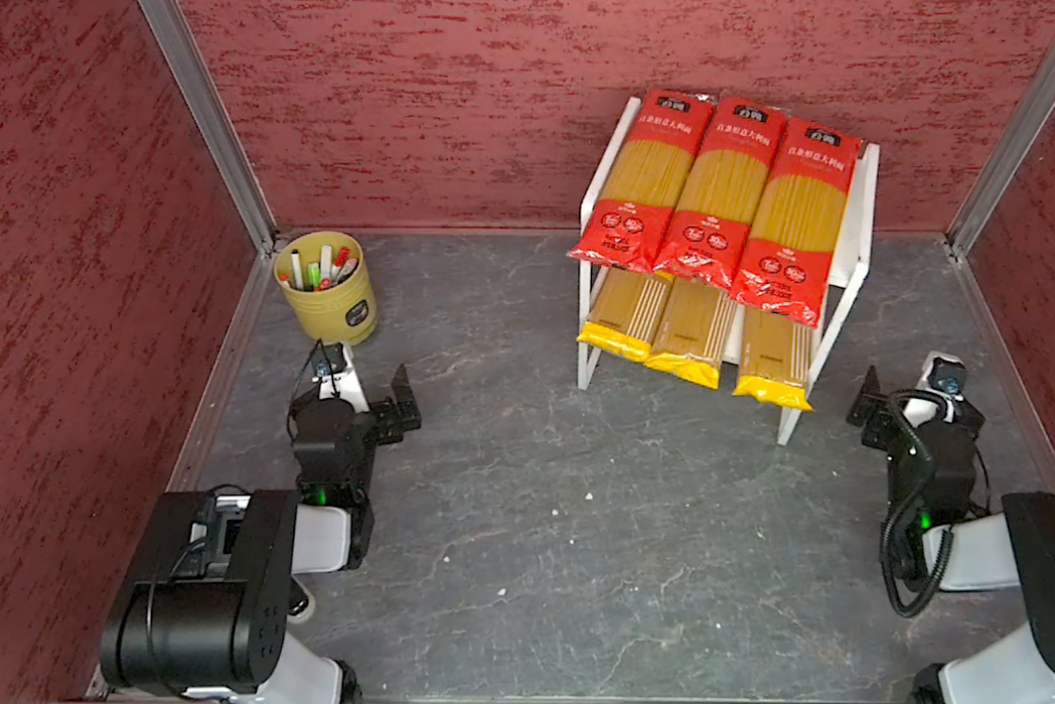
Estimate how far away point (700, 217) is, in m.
0.749
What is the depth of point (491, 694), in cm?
79.2
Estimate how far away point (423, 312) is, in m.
1.137
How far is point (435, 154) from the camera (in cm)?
114.3
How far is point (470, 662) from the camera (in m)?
0.814
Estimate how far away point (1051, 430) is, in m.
1.058
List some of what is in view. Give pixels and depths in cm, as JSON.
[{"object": "yellow pen holder cup", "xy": [324, 279], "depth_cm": 102.8}]
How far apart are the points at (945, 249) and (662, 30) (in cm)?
64.8
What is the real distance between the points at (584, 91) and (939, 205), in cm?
64.2
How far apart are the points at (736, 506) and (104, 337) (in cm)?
79.2
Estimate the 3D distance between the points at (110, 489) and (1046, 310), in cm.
127.3
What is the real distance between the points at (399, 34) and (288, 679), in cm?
77.6
